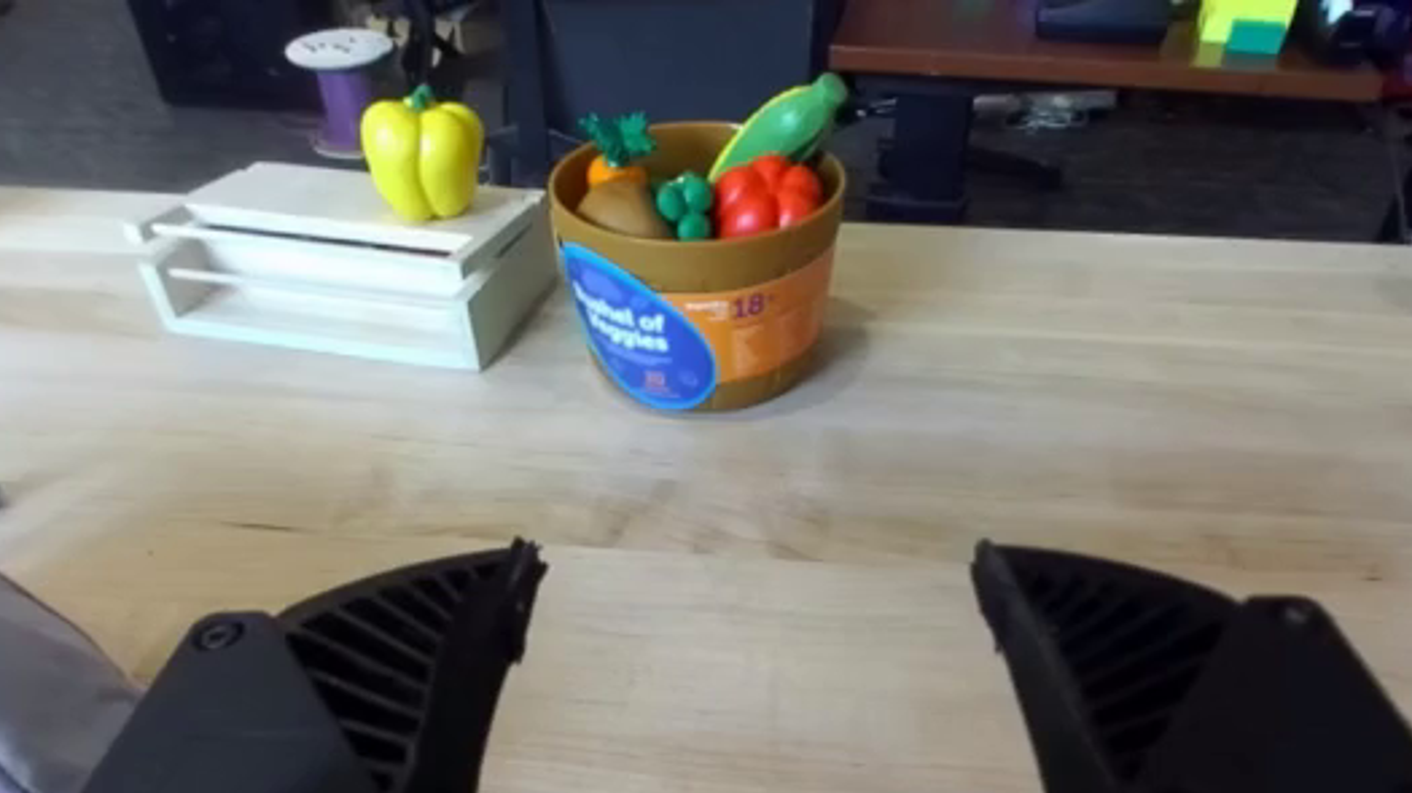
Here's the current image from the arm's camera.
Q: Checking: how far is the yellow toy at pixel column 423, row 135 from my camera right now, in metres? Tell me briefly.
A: Measured from the camera, the yellow toy at pixel column 423, row 135 is 0.488 metres away.
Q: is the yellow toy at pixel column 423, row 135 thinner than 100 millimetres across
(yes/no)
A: yes
